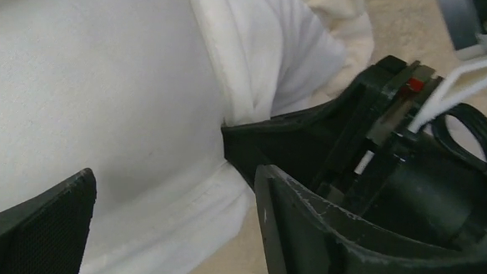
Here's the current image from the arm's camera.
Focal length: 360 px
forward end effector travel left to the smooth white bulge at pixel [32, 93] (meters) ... 0.035
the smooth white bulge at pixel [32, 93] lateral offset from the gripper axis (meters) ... 0.068 left
